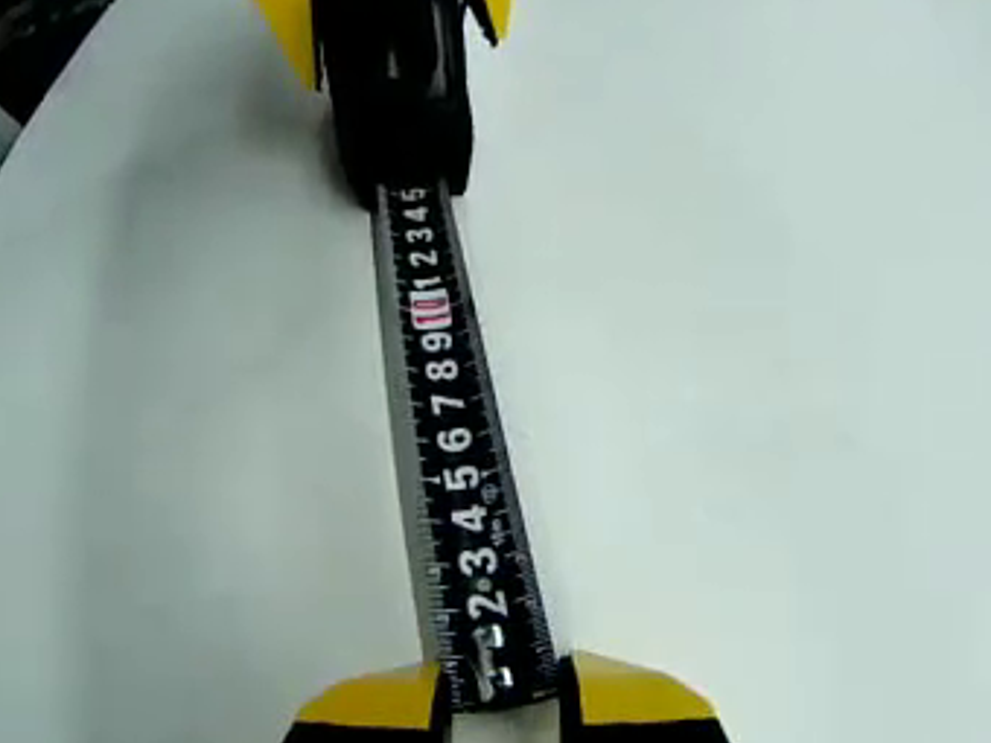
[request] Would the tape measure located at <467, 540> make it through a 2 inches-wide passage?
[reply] Yes.
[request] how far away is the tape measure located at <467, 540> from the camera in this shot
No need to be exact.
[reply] 5 inches.
